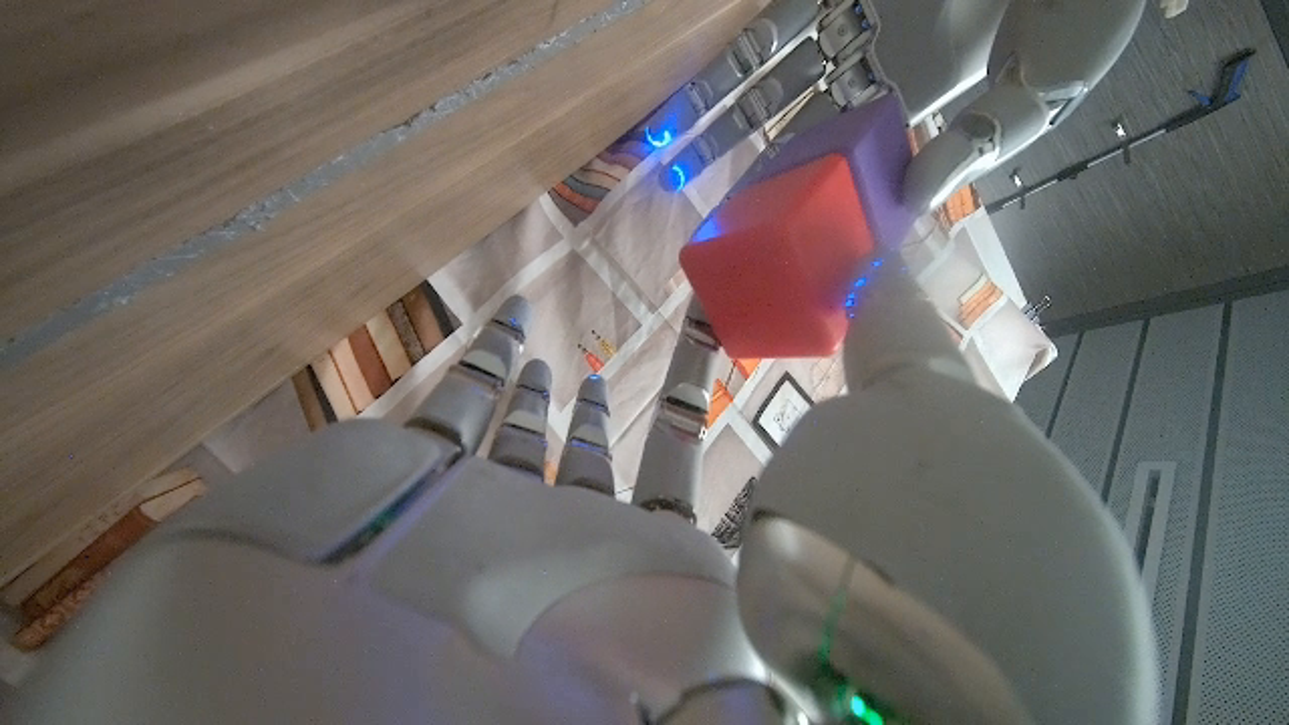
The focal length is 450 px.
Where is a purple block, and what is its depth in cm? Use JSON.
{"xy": [867, 133], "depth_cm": 13.6}
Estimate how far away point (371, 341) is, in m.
0.481
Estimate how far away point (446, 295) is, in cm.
51.7
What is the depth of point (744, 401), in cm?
64.7
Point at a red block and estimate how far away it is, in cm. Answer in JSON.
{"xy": [776, 252], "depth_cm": 12.5}
